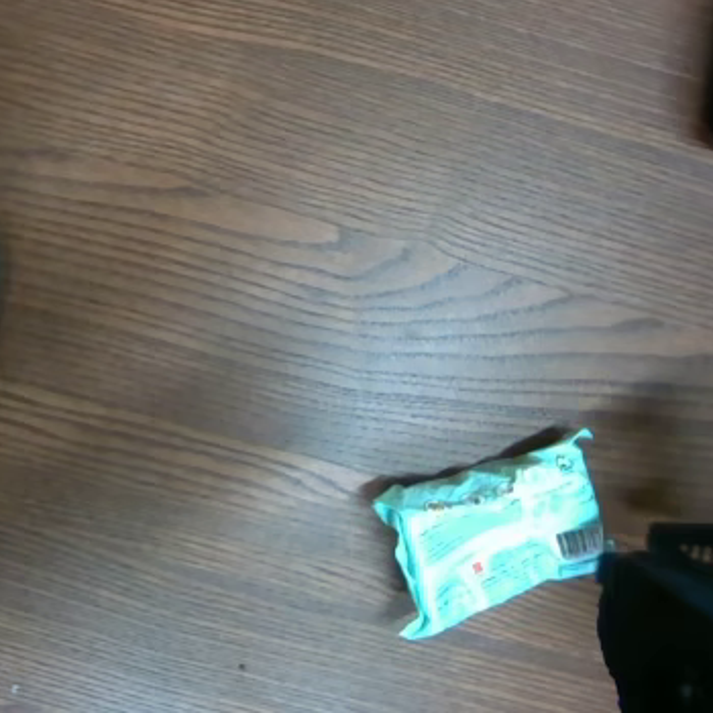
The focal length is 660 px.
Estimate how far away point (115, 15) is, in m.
0.346
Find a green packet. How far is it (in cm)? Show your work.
Location: (500, 522)
Edge pixels: (400, 565), (597, 505)
Apparent size = sqrt((597 - 400)^2 + (565 - 505)^2) = 206 px
Real size: about 10.8 cm
Distance from the camera = focal length * real size / apparent size = 660 * 10.8 / 206 = 34.6 cm
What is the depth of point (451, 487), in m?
0.337
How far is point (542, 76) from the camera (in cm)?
36.0
